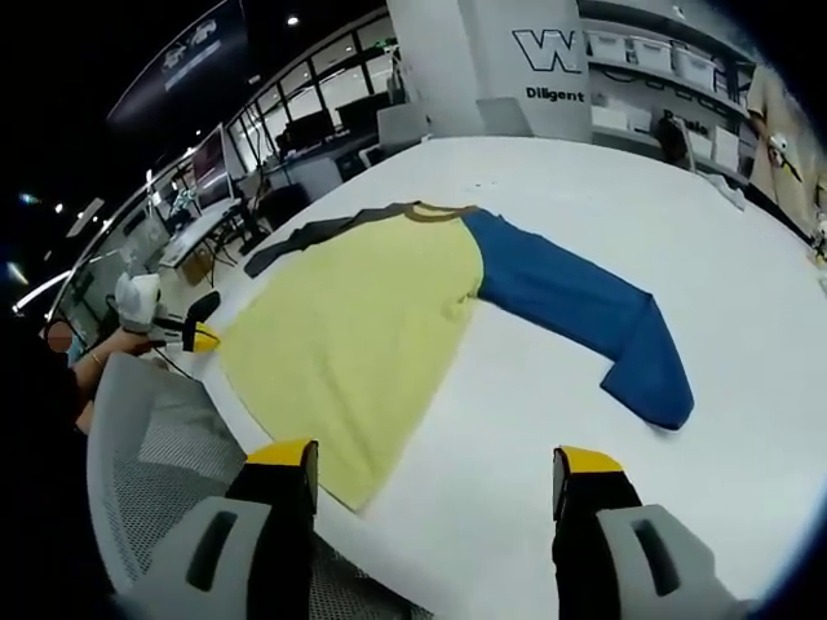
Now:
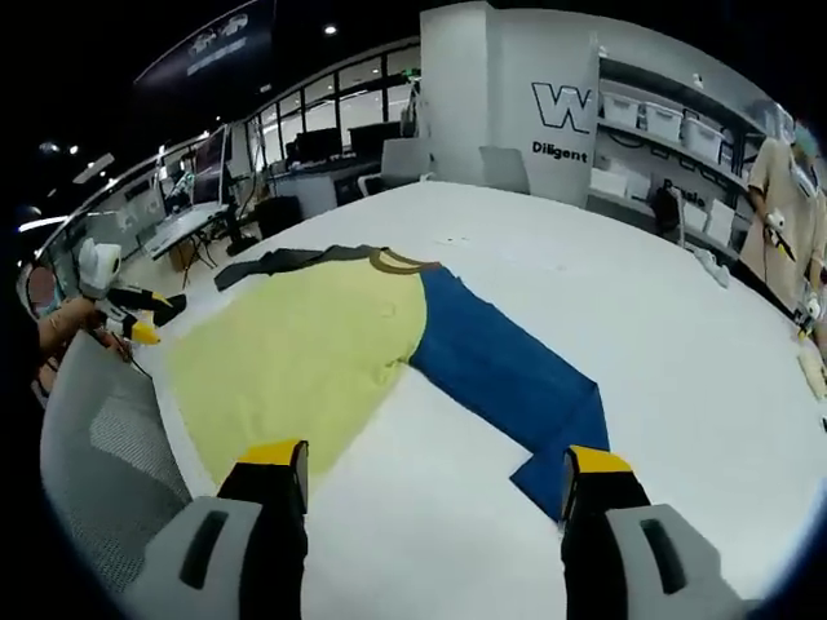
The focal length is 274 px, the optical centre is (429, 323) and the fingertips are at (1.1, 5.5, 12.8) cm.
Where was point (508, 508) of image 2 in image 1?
[603, 414]
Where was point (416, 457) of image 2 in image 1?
[509, 381]
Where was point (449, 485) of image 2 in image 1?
[546, 401]
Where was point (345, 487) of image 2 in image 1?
[444, 426]
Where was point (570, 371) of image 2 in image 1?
[626, 286]
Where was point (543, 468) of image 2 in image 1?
[627, 374]
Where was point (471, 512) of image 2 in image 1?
[572, 424]
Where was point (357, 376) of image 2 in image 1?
[427, 319]
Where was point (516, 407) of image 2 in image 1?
[588, 321]
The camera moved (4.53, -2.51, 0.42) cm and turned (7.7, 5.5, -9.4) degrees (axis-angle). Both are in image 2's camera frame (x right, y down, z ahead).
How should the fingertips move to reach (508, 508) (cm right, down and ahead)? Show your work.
Same point in image 1: (603, 414)
Lens distortion: too large to triangulate
Depth by eye ≈ 16.8 cm
Right of the camera ≈ 6.1 cm
Down from the camera ≈ 14.1 cm
Offset = (right, down, depth) - fingertips = (6.1, 14.1, 16.8) - (1.1, 5.5, 12.8) = (5.0, 8.6, 4.0) cm
Between the fingers? no
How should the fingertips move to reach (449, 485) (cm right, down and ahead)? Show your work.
Same point in image 1: (546, 401)
Lens distortion: too large to triangulate
Depth by eye ≈ 18.7 cm
Right of the camera ≈ 1.6 cm
Down from the camera ≈ 12.6 cm
Offset = (right, down, depth) - fingertips = (1.6, 12.6, 18.7) - (1.1, 5.5, 12.8) = (0.5, 7.1, 5.9) cm
Between the fingers? no
